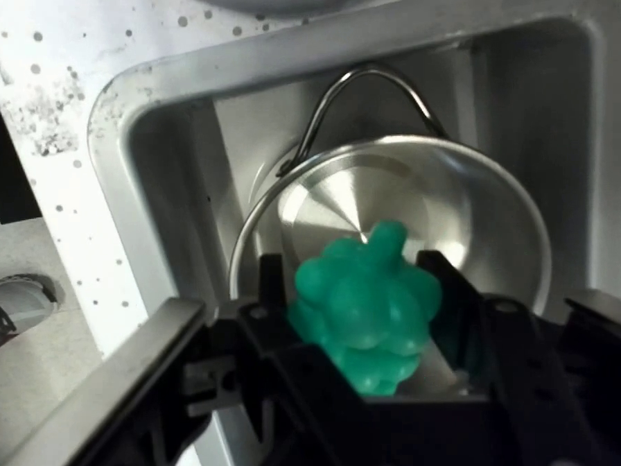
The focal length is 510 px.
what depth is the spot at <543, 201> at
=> About 21.2 cm.
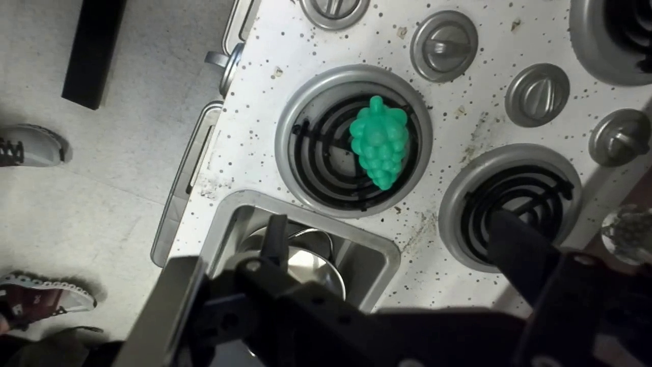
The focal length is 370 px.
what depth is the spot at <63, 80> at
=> About 79.7 cm.
